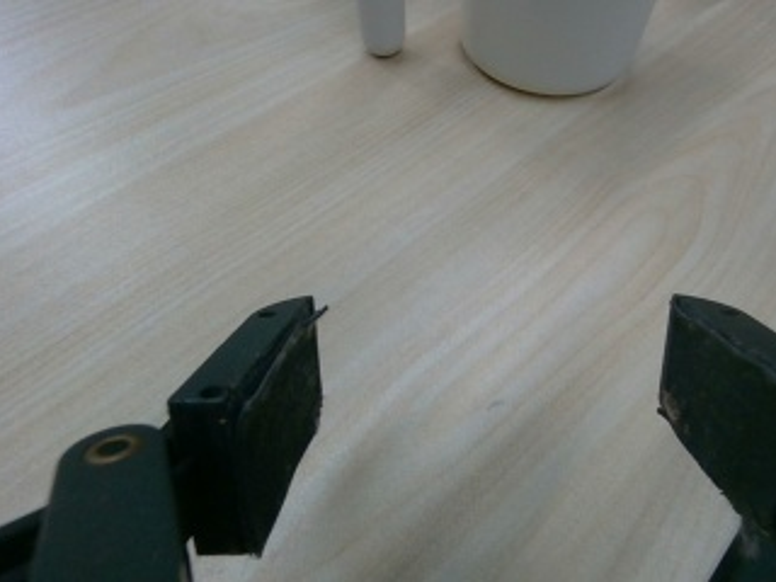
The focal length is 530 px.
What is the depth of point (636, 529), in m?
0.119
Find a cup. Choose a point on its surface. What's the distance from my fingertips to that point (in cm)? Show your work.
Where the fingertips would meet: pixel (496, 326), depth ≈ 11.4 cm
Cup: pixel (551, 44), depth ≈ 18.2 cm
Forward = object depth - fingertip depth = 18.2 - 11.4 = 6.8 cm
Right of the fingertips ≈ 2.5 cm
Down from the fingertips ≈ -9.3 cm
Distance = √(forward² + right² + down²) = √(6.8² + 2.5² + (-9.3)²) = 11.8 cm
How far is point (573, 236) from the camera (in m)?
0.165
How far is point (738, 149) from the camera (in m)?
0.192
